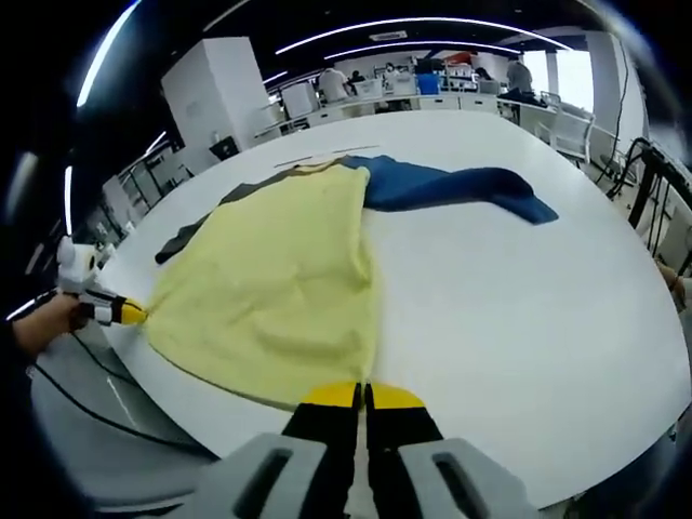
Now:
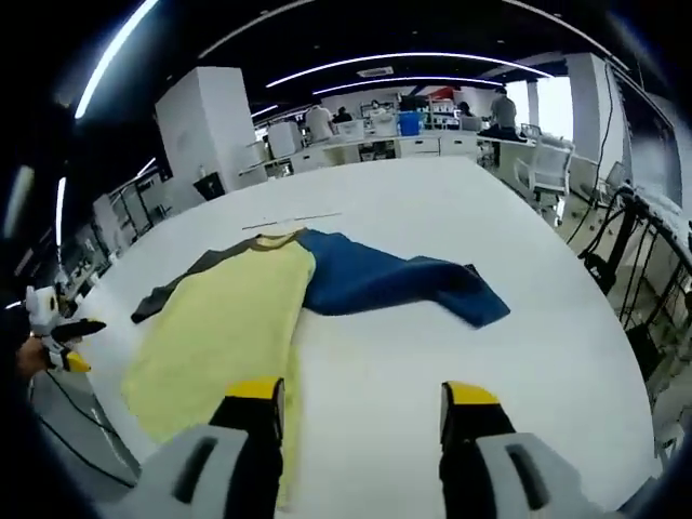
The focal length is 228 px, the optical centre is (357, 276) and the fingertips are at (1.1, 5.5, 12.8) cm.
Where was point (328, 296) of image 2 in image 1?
[387, 197]
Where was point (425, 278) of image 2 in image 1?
[479, 180]
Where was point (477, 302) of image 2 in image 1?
[531, 204]
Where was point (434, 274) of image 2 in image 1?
[487, 177]
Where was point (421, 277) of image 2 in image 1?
[475, 179]
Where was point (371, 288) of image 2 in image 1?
[428, 189]
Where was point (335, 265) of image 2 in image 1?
[388, 176]
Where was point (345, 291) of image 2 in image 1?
[403, 192]
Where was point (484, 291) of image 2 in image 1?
[535, 198]
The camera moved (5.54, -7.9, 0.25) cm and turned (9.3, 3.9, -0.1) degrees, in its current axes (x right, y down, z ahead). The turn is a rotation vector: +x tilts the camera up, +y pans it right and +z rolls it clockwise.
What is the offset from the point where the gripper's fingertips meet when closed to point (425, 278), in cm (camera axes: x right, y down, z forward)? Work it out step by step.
Same point in image 1: (479, 180)
Lens distortion: too large to triangulate
Depth ~ 25.1 cm
Right of the camera ~ 7.7 cm
Down from the camera ~ 0.2 cm
From the fingertips = (right, down, depth) - fingertips = (7.7, 0.2, 25.1) - (1.1, 5.5, 12.8) = (6.6, -5.3, 12.3) cm
Between the fingers? no
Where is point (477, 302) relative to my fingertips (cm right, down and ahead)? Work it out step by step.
Same point in image 1: (531, 204)
Lens distortion: too large to triangulate
Depth ~ 22.6 cm
Right of the camera ~ 13.2 cm
Down from the camera ~ 2.8 cm
From the fingertips = (right, down, depth) - fingertips = (13.2, 2.8, 22.6) - (1.1, 5.5, 12.8) = (12.1, -2.7, 9.8) cm
Between the fingers? no
